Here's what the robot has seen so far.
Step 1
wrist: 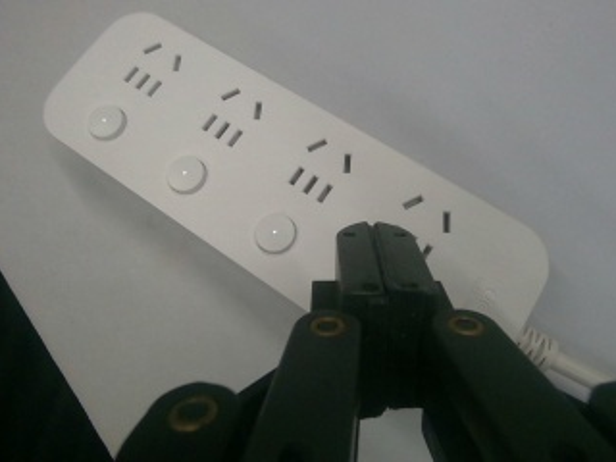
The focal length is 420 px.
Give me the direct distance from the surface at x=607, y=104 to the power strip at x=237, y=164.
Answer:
16.7 cm
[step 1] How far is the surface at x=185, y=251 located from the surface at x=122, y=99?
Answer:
6.8 cm
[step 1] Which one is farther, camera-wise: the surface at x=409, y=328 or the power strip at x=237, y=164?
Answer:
the power strip at x=237, y=164
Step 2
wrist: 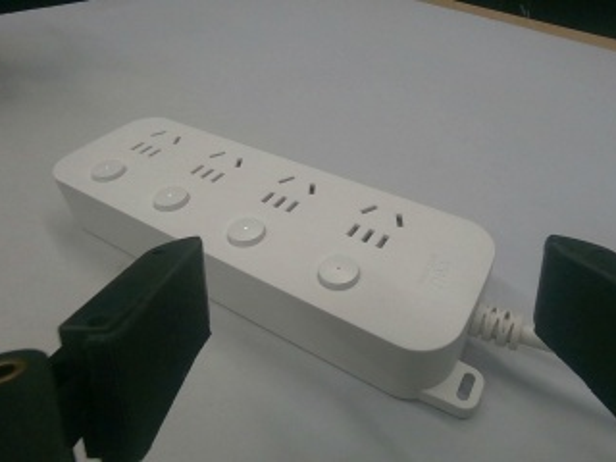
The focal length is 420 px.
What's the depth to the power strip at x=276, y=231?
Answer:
16.7 cm
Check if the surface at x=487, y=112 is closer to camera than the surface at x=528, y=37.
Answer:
yep
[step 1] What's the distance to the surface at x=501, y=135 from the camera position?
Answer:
18.4 cm
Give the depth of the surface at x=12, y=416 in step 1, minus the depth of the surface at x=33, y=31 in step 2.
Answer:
-28.5 cm
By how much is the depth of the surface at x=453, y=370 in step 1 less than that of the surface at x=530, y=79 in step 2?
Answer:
27.3 cm
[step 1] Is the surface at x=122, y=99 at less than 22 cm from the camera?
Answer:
yep
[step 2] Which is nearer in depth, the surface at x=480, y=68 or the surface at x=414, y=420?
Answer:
the surface at x=414, y=420
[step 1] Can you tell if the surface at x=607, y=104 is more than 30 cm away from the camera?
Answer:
nope
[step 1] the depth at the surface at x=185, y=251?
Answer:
18.7 cm
